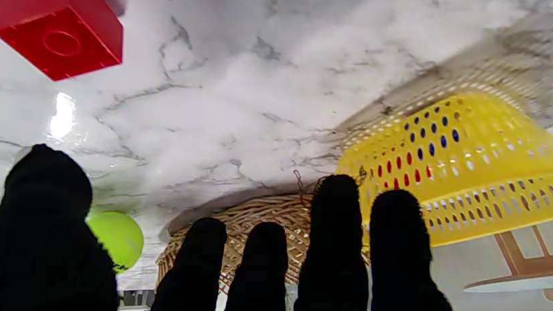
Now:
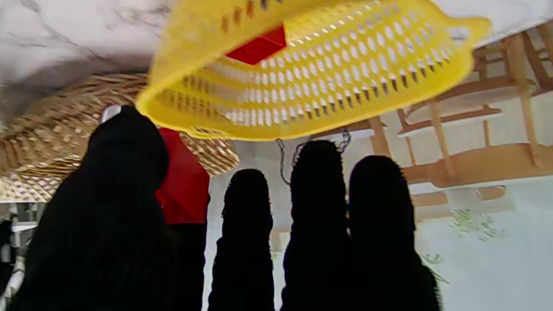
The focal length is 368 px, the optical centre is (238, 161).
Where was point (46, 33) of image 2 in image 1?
[237, 176]
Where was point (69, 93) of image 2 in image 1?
[236, 213]
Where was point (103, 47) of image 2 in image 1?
[272, 180]
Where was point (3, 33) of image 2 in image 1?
[207, 179]
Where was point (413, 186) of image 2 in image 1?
[549, 278]
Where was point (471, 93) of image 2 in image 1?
out of view
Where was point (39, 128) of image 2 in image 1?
hidden
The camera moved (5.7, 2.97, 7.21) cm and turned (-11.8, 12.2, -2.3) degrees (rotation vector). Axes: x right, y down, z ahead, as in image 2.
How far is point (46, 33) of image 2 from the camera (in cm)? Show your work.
In image 1: (237, 176)
Lens distortion: small
Without the rotation = (237, 176) rotated by (11.8, -12.2, 2.3) degrees = (158, 97)
Shift in x = 158 - 46 = 112 px
Pixels from centre = 158 - 238 = -80 px
Depth = (focal length · move right - pixels from centre · move ahead) / shift = (368 · 5.7 - (-80) · 7.21) / 112 = (2097.6 - (-576.8)) / 112 = 2674.4 / 112 = 23.9 cm
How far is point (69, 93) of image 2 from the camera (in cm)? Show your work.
In image 1: (236, 213)
Lens distortion: small
Without the rotation = (236, 213) rotated by (11.8, -12.2, 2.3) degrees = (156, 135)
Shift in x = 156 - 69 = 87 px
Pixels from centre = 156 - 238 = -82 px
Depth = (focal length · move right - pixels from centre · move ahead) / shift = (368 · 5.7 - (-82) · 7.21) / 87 = (2097.6 - (-591.22)) / 87 = 2688.82 / 87 = 30.9 cm
